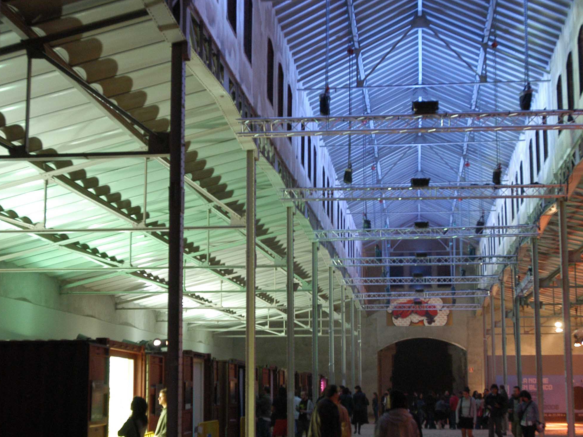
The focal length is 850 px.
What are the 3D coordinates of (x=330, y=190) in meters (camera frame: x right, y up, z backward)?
(0.98, 0.71, -21.31)

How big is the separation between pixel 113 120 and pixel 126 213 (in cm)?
724

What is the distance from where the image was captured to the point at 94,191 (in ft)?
65.4

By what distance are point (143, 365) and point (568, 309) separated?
33.4ft

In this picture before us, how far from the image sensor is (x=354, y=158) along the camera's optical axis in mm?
35118

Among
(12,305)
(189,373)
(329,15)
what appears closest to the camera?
(189,373)

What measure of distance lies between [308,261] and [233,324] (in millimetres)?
14978

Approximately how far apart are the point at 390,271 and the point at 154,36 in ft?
139

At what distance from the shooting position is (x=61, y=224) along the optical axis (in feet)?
75.1

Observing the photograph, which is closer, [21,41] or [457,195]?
[21,41]

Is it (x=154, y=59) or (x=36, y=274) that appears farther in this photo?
(x=36, y=274)

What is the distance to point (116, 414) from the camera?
46.7 ft

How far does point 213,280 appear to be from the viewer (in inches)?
1424

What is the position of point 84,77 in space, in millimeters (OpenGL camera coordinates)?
(-3453, 2351, -14181)

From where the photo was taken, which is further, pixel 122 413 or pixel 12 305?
pixel 12 305

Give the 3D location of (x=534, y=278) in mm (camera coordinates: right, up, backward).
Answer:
(6995, -1731, -24321)

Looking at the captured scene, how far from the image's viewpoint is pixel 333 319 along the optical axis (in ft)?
150

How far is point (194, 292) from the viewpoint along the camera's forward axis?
33.8m

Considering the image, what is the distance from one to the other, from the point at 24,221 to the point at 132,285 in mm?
13823

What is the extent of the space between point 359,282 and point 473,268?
44.2 ft

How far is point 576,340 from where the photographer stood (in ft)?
142

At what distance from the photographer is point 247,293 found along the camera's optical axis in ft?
52.4

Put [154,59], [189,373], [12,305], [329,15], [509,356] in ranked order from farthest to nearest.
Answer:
[509,356] > [12,305] > [329,15] > [189,373] > [154,59]
